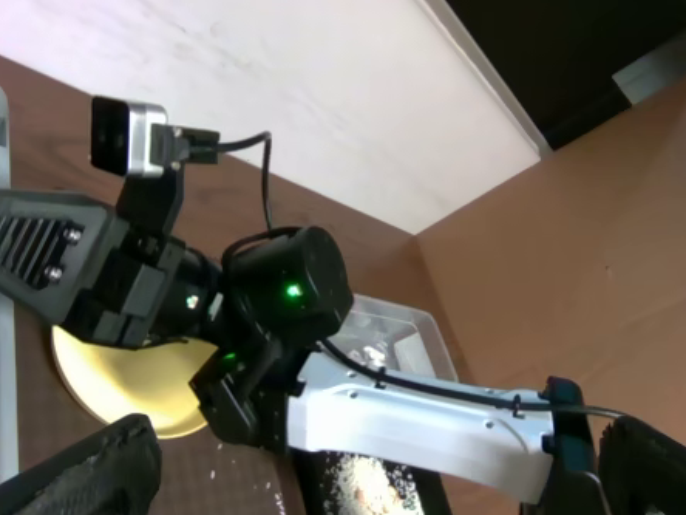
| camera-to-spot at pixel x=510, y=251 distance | 112.0 cm |
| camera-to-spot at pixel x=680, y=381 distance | 88.1 cm |
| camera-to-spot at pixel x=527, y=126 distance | 100.8 cm |
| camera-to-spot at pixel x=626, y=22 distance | 96.3 cm |
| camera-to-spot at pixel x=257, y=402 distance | 34.7 cm |
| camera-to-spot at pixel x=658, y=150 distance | 98.4 cm |
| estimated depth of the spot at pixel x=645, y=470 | 7.6 cm |
